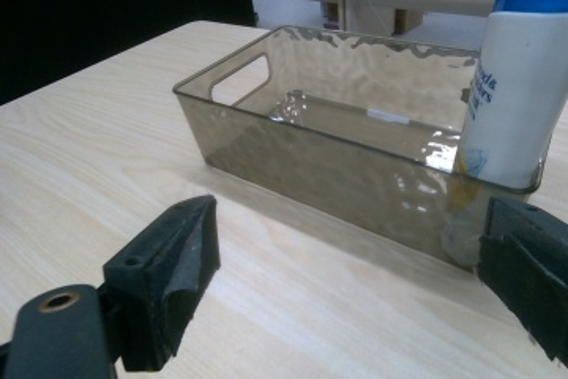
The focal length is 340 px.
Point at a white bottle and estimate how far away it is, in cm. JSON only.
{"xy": [541, 30], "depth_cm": 11.9}
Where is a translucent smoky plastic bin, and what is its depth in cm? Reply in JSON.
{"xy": [325, 112], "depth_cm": 36.6}
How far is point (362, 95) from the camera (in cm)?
35.9
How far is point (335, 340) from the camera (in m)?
0.196
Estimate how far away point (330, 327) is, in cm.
20.2
